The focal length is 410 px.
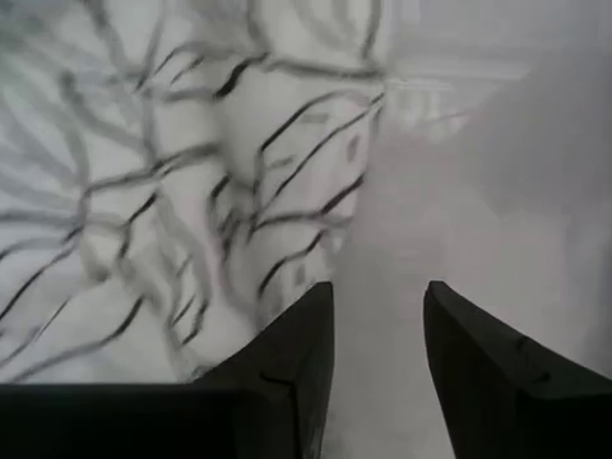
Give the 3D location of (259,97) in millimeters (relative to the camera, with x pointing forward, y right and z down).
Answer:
(134, -15, -42)

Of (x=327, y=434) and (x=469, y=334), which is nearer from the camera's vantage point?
(x=469, y=334)

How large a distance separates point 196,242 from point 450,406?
0.294 ft

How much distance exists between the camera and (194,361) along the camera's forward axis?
13.7 cm

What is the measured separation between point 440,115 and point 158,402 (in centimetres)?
12.8

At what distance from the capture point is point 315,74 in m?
0.135

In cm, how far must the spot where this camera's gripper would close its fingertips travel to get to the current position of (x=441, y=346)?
2.4

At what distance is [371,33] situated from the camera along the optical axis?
135 millimetres

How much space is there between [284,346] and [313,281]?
0.230ft

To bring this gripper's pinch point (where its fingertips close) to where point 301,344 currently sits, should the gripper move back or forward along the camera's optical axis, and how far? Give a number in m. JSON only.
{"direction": "back", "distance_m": 0.038}

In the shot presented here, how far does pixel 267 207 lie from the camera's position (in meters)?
0.137

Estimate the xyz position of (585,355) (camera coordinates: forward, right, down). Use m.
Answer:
(0.144, 0.104, 0.047)

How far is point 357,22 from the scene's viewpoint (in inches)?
5.30

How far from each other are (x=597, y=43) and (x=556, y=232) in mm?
68

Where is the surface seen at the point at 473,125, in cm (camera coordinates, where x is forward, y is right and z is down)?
(13.7, 5.7, -3.6)

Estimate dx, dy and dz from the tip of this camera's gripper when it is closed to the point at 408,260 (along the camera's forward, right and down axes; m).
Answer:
(0.032, 0.016, -0.008)

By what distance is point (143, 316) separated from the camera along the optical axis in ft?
0.446

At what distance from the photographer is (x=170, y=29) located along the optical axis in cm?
13.1

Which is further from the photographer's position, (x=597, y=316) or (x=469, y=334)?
(x=597, y=316)

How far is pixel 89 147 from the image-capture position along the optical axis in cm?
13.2

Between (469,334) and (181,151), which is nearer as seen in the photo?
(469,334)

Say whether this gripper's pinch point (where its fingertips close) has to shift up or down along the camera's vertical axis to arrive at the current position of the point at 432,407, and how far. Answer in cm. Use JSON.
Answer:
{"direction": "down", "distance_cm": 4.5}

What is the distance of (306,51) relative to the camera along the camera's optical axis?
0.440ft

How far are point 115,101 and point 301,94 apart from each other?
0.189 ft
